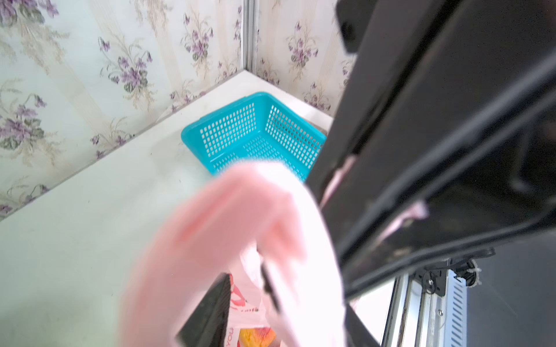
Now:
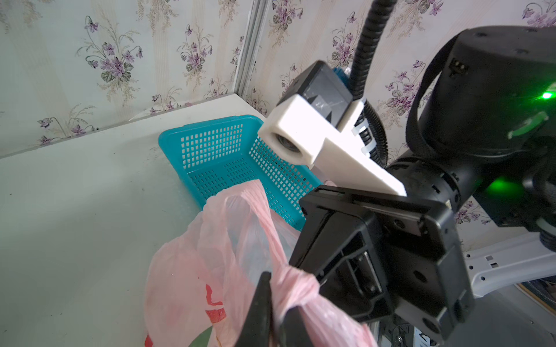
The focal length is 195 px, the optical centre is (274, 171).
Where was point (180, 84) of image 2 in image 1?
[191, 75]
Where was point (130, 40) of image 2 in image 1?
[138, 48]
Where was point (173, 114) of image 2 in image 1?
[192, 106]
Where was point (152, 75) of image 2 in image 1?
[164, 75]
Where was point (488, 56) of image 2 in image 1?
moved
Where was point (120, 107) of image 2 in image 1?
[146, 111]
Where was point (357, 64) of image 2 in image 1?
moved
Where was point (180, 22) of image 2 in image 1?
[176, 14]
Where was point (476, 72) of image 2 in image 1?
moved
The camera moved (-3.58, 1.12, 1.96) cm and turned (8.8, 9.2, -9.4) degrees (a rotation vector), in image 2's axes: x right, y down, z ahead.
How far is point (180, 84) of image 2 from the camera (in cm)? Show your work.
Match in image 1: (191, 75)
Lens distortion: small, but non-square pixels can throw off triangulation
Estimated depth ~ 60.6 cm
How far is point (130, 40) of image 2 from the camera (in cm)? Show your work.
Match in image 1: (138, 48)
Lens distortion: small, but non-square pixels can throw off triangulation
Estimated depth ~ 43.9 cm
